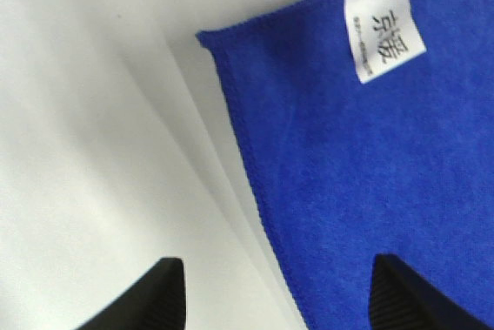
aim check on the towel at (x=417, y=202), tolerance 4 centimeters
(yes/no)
No.

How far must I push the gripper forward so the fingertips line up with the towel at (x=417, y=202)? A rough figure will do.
About 8 centimeters.

